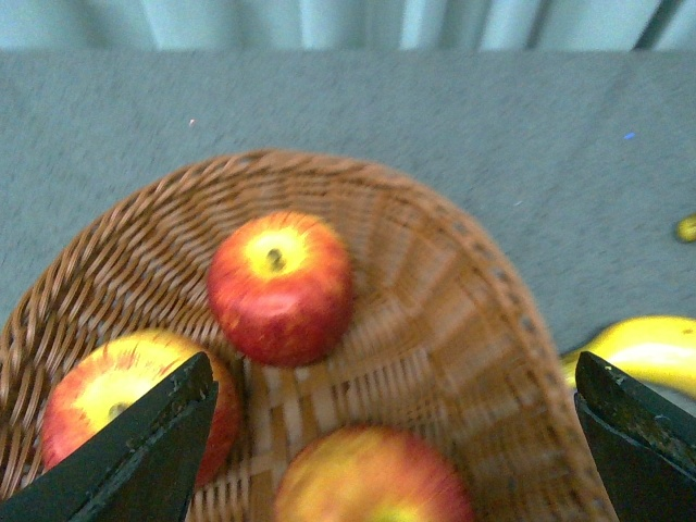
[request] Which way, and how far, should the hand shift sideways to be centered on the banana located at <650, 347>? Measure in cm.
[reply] right: 15.5 cm
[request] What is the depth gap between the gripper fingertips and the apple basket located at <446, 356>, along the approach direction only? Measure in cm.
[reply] about 9.7 cm
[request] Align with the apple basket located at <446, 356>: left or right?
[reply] right
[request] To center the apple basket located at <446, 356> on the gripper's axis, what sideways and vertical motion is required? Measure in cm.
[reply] right: 4.3 cm, down: 8.5 cm
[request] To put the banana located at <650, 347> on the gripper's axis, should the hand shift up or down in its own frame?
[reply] down
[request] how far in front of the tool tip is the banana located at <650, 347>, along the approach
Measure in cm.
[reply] about 10.2 cm
